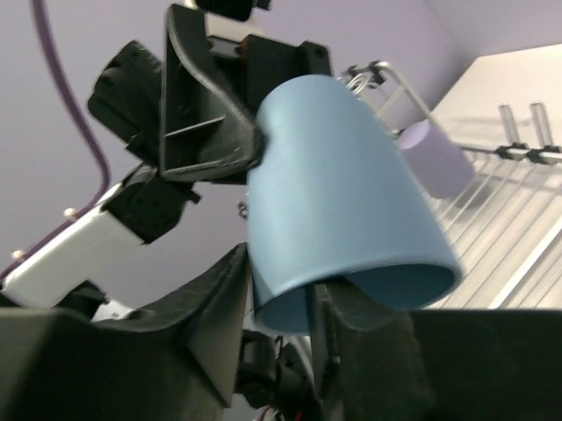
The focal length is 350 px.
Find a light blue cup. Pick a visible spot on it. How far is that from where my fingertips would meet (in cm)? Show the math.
Where the fingertips would meet: pixel (275, 251), depth ~ 14.9 cm
Light blue cup: pixel (338, 208), depth ~ 11.1 cm
Ahead = object depth - fingertip depth = 11.1 - 14.9 = -3.8 cm
Right of the fingertips ~ 2.1 cm
Down from the fingertips ~ -1.8 cm
Straight-line distance = sqrt(ahead**2 + right**2 + down**2) = sqrt((-3.8)**2 + 2.1**2 + (-1.8)**2) = 4.7 cm
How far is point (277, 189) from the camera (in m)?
0.13
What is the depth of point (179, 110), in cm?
19.4
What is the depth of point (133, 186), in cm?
29.9
